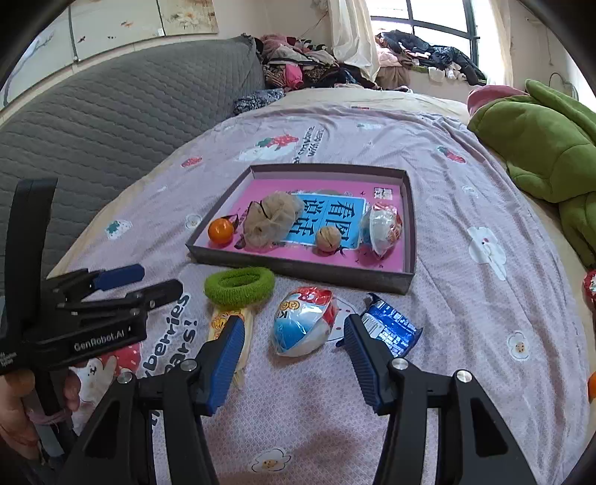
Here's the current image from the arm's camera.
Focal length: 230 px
What distance separates the surface at (x=355, y=104) from the camera (mm)? Digits only.
=> 848
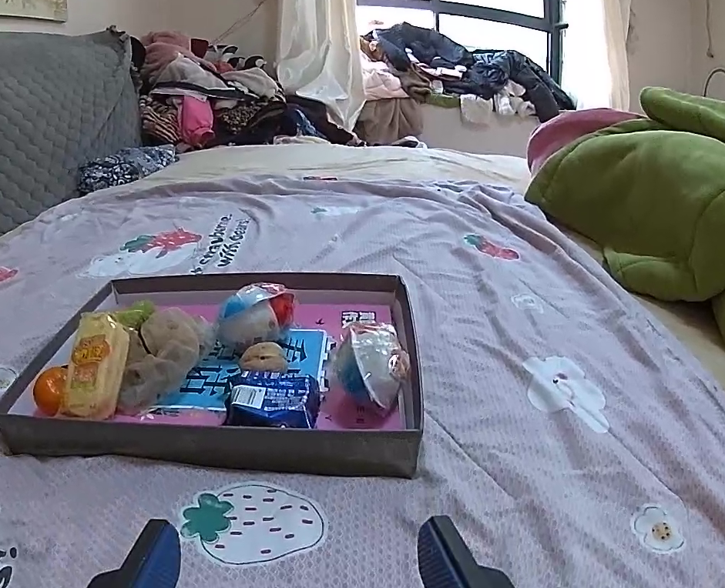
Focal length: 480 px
What distance separates the surface at (x=391, y=355) from the camera (mm)? Digits only.
=> 300
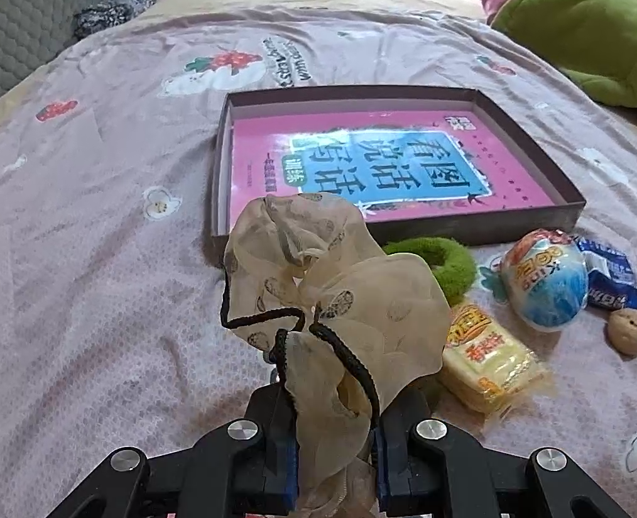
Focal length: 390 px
What distance separates the surface at (x=507, y=374) from the camera (mm)? Digits only.
=> 165
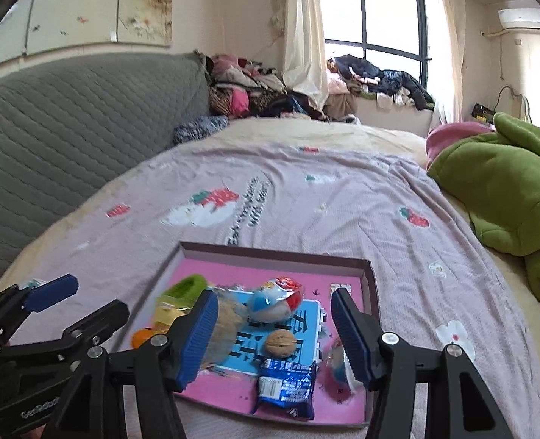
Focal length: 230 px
What distance separates the surface at (x=334, y=76) from the camera (mm)? Digits only.
=> 2148
